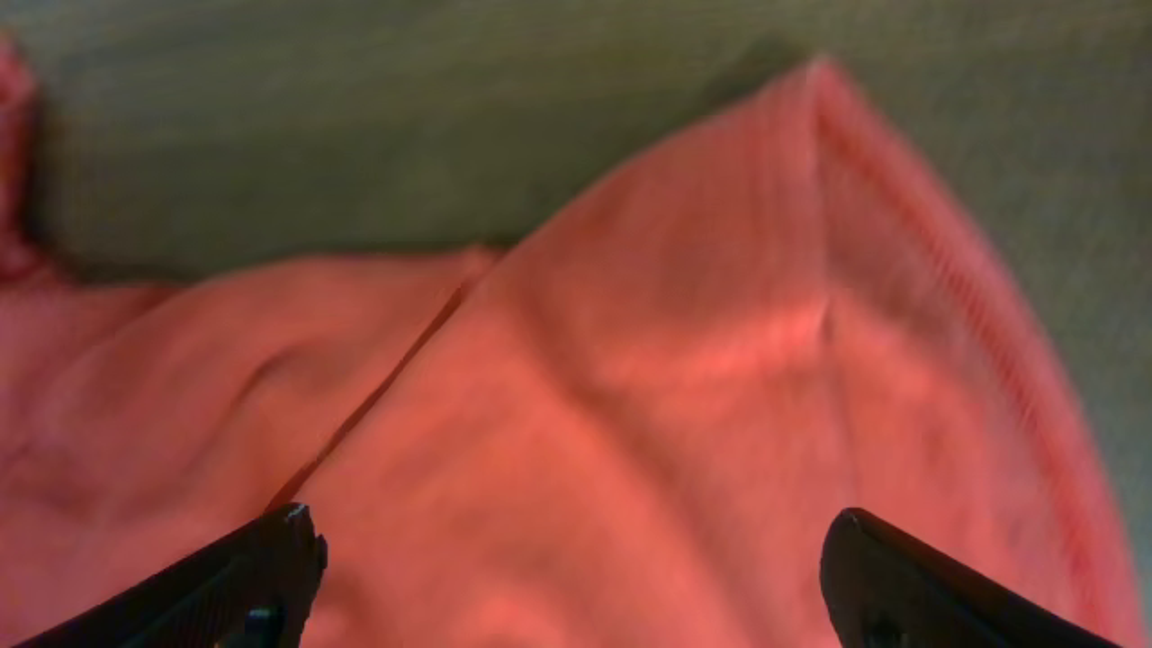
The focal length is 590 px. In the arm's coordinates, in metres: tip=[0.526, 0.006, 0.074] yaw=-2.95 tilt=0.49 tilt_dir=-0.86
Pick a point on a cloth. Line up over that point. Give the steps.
Cloth: at (578, 422)
Spot straight below the gripper: (639, 440)
Gap right in the image ≈ -0.019 m
Gap up in the image ≈ 0.004 m
Image right, in the arm's axes = (cos(yaw), sin(yaw)) = (cos(-2.95), sin(-2.95)) = (-0.982, -0.190)
Image up, in the arm's axes = (-sin(yaw), cos(yaw)) = (0.190, -0.982)
Move = gap right · image right + gap up · image up = -0.019 · (-0.982, -0.190) + 0.004 · (0.190, -0.982) = (0.019, 0.000) m
Target = tip + move = (0.526, 0.006) + (0.019, 0.000) = (0.545, 0.006) m
Distance to move = √(0.019² + 0.000²) = 0.019 m
Lined up to begin with (within 0.02 m)? 0.019 < 0.02, so yes
